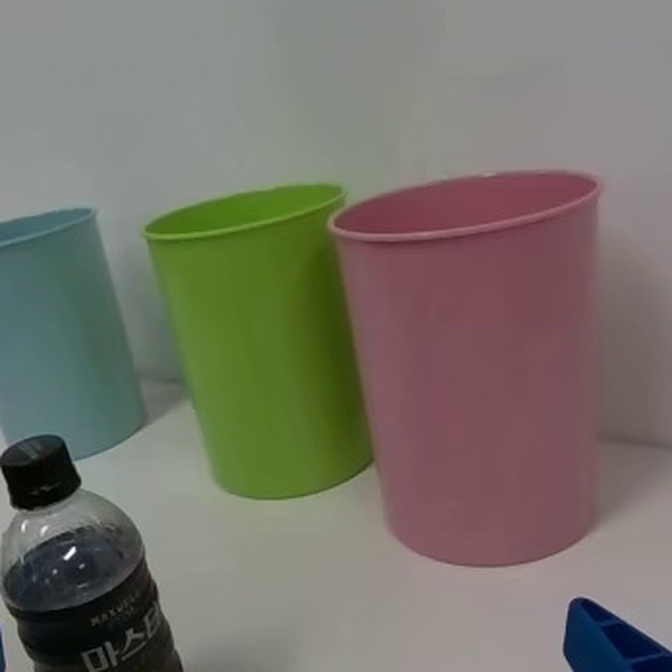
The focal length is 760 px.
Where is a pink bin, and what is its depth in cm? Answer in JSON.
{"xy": [476, 338], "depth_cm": 42.8}
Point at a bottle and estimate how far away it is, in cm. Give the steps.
Position in the image: (80, 588)
Edge pixels: (20, 632), (156, 588)
Size in the image = sqrt((156 - 20)**2 + (632 - 588)**2) = 143 px
True size ~ 6.5 cm
Distance = focal length * true size / size in the image = 760 * 6.5 / 143 = 34.5 cm
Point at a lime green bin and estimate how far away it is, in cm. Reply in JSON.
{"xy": [257, 308], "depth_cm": 54.8}
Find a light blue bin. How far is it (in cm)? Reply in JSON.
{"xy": [45, 325], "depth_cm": 70.0}
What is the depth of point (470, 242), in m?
0.397
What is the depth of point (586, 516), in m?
0.504
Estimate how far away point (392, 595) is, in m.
0.487
